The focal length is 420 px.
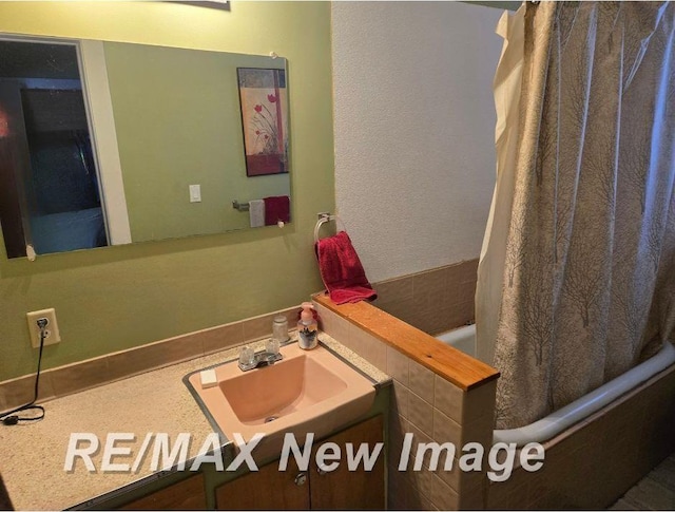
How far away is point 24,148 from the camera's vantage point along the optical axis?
1.08 m

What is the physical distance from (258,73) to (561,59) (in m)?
0.94

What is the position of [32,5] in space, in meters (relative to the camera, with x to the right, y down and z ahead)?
(-0.76, -0.62, 1.05)

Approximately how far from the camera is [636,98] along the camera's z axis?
4.96 feet

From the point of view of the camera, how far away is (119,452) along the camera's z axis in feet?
3.31

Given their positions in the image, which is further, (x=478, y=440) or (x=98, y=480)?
(x=478, y=440)

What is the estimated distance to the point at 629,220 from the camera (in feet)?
5.29

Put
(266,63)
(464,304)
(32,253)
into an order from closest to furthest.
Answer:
(32,253) → (266,63) → (464,304)

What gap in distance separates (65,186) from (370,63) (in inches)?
43.8

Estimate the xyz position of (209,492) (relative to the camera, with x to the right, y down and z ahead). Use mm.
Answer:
(-318, 586, 1042)

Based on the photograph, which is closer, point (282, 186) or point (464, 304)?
point (282, 186)

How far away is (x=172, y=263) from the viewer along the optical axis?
1.34 m

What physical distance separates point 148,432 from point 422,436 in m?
0.76

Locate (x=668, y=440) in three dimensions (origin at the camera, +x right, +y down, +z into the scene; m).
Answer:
(1.52, 0.85, 1.93)

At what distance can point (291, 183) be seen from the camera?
58.9 inches

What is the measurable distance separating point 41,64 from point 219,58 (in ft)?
1.54

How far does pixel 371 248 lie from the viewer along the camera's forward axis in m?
1.75

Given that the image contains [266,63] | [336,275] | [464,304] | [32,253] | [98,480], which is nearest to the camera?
[98,480]

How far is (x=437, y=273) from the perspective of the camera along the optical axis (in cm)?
197

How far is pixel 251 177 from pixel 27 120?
0.61 m

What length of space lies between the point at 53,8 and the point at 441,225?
5.16 feet

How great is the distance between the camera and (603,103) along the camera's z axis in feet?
4.59
